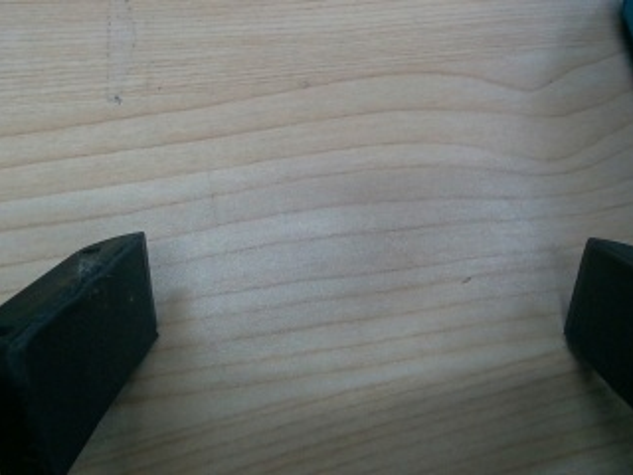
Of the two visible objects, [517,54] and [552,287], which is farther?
[517,54]

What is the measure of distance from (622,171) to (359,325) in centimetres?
8.4

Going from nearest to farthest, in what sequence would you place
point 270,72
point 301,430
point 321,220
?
point 301,430 → point 321,220 → point 270,72

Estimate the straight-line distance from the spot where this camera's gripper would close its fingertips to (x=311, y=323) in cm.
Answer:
2.3

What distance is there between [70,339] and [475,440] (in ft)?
0.26

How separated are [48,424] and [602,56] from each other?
0.17 meters

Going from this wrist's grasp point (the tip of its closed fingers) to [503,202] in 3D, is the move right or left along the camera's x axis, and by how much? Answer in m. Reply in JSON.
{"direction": "right", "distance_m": 0.038}

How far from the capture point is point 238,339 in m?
0.10

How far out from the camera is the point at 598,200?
111 millimetres

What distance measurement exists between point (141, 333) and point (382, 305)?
5.2 centimetres

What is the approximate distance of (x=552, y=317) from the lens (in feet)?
0.32

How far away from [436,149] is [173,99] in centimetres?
7.7

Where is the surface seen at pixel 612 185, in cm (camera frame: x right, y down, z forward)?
(7.9, -1.4, 11.3)

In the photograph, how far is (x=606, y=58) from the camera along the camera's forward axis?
132 millimetres

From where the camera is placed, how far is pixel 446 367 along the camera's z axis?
94mm

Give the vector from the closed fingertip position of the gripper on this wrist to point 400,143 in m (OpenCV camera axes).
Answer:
(0.013, -0.034, 0.006)

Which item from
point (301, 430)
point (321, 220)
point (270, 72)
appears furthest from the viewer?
point (270, 72)

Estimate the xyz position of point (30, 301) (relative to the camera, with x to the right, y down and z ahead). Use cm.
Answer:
(-4.1, 0.9, 6.2)

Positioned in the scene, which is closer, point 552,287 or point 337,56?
point 552,287

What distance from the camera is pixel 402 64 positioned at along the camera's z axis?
0.432 feet

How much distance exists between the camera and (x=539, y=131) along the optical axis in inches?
4.75

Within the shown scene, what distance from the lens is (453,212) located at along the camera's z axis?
110mm

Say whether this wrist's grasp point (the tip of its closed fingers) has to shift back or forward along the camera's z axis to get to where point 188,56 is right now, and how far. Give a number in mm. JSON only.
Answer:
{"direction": "forward", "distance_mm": 20}

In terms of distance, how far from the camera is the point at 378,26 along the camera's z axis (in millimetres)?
139

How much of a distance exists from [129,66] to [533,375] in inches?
5.48

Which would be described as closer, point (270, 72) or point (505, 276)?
point (505, 276)

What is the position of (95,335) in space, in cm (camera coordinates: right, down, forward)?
(-3.5, 1.5, 6.8)
